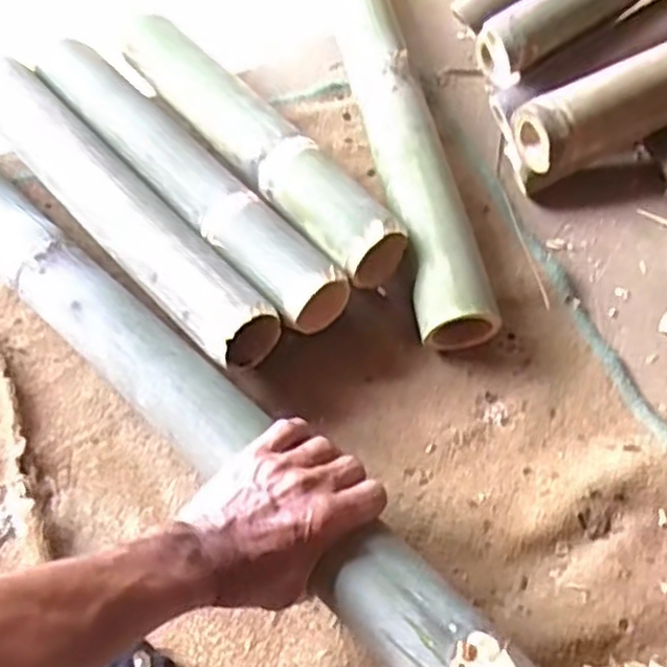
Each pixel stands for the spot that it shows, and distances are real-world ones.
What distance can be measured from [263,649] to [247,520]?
0.136 metres

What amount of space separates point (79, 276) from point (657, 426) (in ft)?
1.608

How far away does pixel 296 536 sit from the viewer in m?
0.489

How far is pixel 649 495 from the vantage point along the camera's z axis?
0.603 m

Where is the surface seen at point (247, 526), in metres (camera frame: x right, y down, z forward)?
(-0.054, 0.122, 0.489)

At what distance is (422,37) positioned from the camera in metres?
0.879

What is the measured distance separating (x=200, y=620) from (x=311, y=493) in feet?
0.526

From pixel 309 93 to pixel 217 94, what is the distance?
12.9cm

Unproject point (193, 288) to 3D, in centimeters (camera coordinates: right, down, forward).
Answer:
(-11.3, -3.6, 61.9)

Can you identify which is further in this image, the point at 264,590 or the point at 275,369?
the point at 275,369

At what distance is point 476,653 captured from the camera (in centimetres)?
47.0

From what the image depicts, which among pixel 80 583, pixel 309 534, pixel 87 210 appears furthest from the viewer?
pixel 87 210

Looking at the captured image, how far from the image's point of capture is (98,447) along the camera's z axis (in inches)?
25.63

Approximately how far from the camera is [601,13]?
0.733 meters

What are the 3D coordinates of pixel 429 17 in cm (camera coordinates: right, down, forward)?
(11.2, -36.7, 89.8)

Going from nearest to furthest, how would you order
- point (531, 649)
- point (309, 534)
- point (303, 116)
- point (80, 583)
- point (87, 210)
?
1. point (80, 583)
2. point (309, 534)
3. point (531, 649)
4. point (87, 210)
5. point (303, 116)

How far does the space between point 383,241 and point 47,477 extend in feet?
1.116

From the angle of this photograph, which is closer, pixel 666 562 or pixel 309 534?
pixel 309 534

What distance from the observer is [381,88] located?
746 millimetres

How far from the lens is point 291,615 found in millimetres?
580

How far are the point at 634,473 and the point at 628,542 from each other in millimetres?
53

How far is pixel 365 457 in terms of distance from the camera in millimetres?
635

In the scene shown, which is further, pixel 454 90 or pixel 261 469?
pixel 454 90
